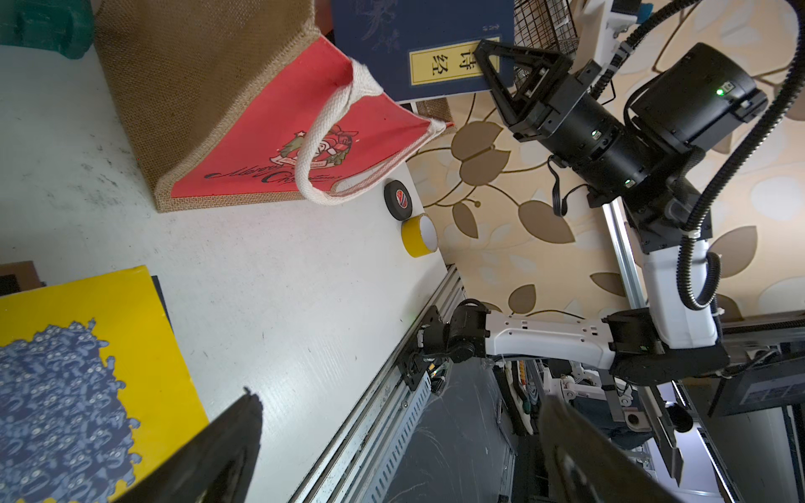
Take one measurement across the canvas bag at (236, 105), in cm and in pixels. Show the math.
Actual size ≈ 27.0 cm
Endpoints: (115, 105), (398, 105)
Size in the image = 398 - 115 = 283 px
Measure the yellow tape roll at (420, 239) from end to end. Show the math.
Actual size ≈ 8.4 cm
Endpoints: (413, 217), (425, 254)
Size in the image = sqrt((425 - 413)^2 + (254 - 217)^2) = 39 px
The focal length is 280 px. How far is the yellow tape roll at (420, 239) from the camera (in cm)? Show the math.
Depth = focal length * actual size / size in the image = 280 * 8.4 / 39 = 60.3 cm
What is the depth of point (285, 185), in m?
0.387
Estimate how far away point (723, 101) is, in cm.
24.1
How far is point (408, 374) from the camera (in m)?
0.516
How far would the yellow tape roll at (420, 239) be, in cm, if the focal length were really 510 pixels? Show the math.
Depth = focal length * actual size / size in the image = 510 * 8.4 / 39 = 109.8 cm
